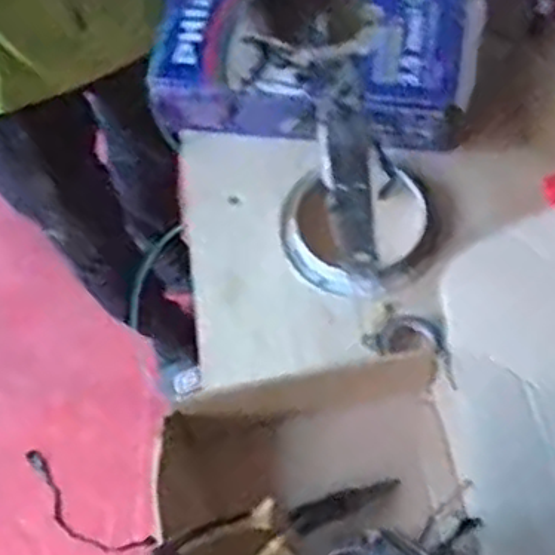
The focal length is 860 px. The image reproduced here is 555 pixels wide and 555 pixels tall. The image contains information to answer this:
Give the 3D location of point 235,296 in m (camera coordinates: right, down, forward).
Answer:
(-0.038, 0.018, 0.798)

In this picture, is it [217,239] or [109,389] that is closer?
[217,239]

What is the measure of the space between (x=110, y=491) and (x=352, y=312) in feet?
3.083

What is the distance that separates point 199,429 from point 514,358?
245mm

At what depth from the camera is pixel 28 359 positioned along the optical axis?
5.527 feet

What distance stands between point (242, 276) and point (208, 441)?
0.181m

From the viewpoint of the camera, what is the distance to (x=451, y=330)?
65.4cm

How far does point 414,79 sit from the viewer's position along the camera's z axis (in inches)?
30.07

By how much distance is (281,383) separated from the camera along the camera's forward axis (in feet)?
2.203

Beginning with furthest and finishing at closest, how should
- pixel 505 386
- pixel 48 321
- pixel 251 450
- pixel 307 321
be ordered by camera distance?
pixel 48 321 > pixel 307 321 > pixel 251 450 > pixel 505 386

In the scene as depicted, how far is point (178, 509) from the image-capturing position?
684 mm

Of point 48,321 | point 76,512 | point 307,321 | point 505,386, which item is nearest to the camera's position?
point 505,386

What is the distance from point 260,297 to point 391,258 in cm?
12.7

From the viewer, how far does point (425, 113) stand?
29.78 inches

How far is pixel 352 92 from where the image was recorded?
0.631 metres

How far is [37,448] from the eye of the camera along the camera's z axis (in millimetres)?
1596

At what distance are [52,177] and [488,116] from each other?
52.6 centimetres

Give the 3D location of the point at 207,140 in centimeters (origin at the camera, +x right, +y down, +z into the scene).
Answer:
(-6.4, -12.6, 82.3)

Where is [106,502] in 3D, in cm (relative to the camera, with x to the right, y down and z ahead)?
(-30.4, 40.1, 153.0)

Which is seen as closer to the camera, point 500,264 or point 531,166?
point 500,264

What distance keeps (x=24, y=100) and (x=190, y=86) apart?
0.710 ft

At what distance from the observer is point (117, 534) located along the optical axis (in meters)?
1.518
